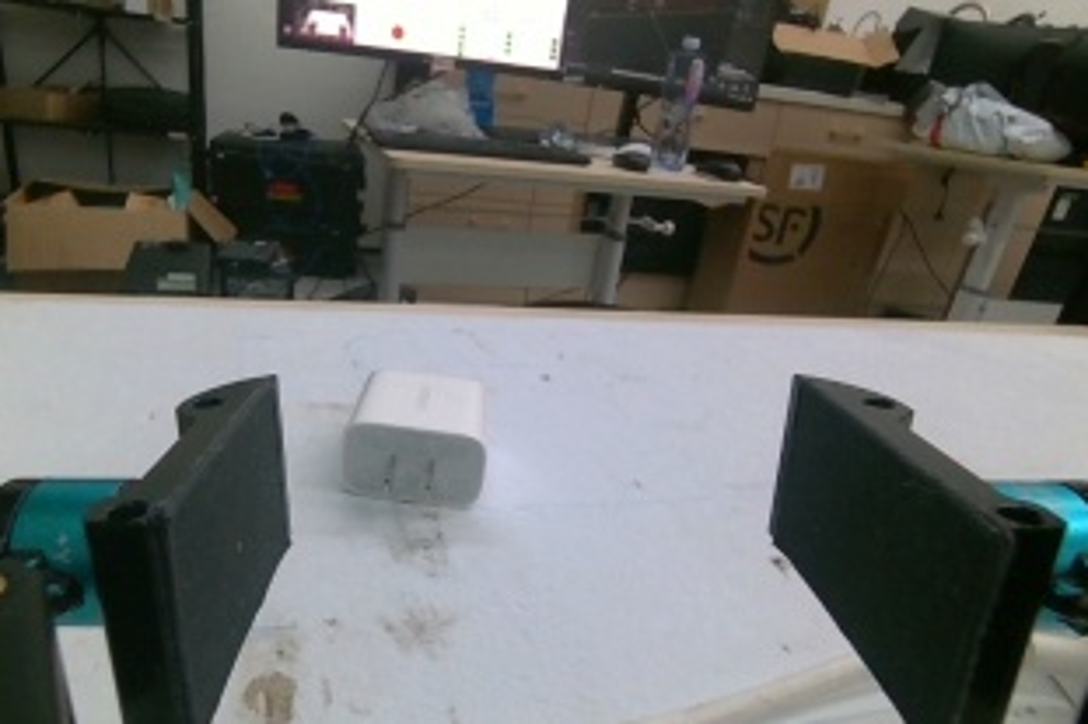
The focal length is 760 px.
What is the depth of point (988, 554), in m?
0.070
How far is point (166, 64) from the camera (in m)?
2.712
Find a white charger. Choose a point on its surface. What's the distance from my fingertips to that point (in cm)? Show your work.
Where the fingertips would meet: pixel (533, 433), depth ~ 11.2 cm
White charger: pixel (418, 435), depth ~ 24.5 cm
Ahead = object depth - fingertip depth = 24.5 - 11.2 = 13.3 cm
Right of the fingertips ~ -2.5 cm
Down from the fingertips ~ 0.3 cm
Distance = sqrt(ahead**2 + right**2 + down**2) = sqrt(13.3**2 + (-2.5)**2 + 0.3**2) = 13.5 cm
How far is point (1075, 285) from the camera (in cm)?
130.9
